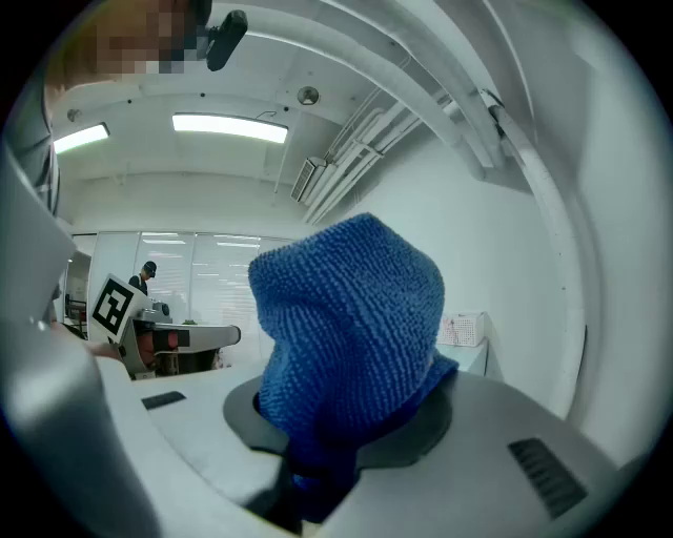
Tell me how far it is between the spot at (x=437, y=154) and the spot at (x=469, y=278). Use feet. Roughly is fine. 4
Tell me how far it is between the spot at (x=387, y=173) and the spot at (x=198, y=268). Use feet. Roughly is fine. 10
Tell me how far it is between the spot at (x=196, y=226) and the spot at (x=403, y=224). Use feet. Roughly is fine. 10
Which is nearest the camera out of the spot at (x=403, y=224) and the spot at (x=379, y=210)? spot at (x=403, y=224)
If you measured from the camera, would the spot at (x=196, y=226) or the spot at (x=469, y=278) be closer? spot at (x=469, y=278)
From the camera's point of view, is the spot at (x=437, y=154) or the spot at (x=198, y=268) farther away? spot at (x=198, y=268)
